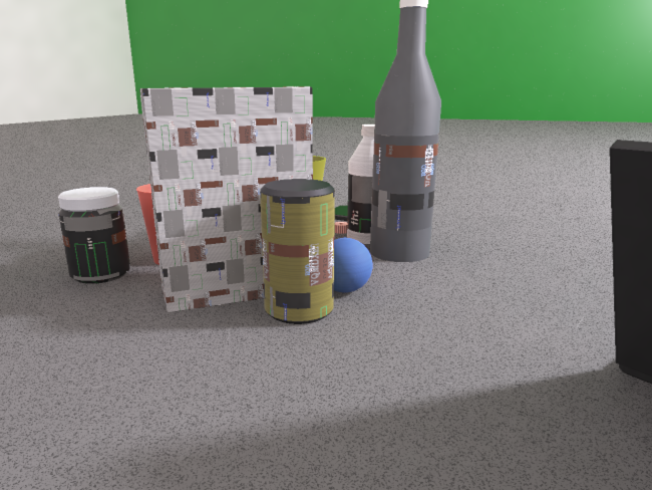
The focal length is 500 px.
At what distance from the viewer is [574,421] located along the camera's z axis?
1.058 ft

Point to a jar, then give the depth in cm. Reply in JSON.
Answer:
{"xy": [93, 234], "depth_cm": 51.8}

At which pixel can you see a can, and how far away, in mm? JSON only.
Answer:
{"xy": [298, 249], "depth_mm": 424}

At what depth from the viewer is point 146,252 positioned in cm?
64.3

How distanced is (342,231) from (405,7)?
0.302m

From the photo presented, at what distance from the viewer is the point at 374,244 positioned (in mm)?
627

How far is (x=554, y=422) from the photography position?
12.65 inches

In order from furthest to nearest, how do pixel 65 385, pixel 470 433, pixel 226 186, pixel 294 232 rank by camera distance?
pixel 226 186, pixel 294 232, pixel 65 385, pixel 470 433

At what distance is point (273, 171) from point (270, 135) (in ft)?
0.109

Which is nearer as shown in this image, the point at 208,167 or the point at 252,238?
the point at 208,167

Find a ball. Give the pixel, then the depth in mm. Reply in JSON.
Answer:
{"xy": [350, 265], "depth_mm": 489}

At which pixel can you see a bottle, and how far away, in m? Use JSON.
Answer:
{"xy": [405, 143], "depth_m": 0.569}

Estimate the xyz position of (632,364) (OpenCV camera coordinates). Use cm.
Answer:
(22.2, 8.7, 36.7)

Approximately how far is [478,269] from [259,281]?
0.263 meters

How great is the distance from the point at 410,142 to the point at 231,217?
22.9 cm

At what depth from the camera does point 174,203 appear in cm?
44.3

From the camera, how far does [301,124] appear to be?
467 mm

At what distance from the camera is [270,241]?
0.431m

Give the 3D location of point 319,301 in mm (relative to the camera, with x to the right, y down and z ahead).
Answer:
(-6, 51, 446)

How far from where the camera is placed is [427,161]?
58.1cm
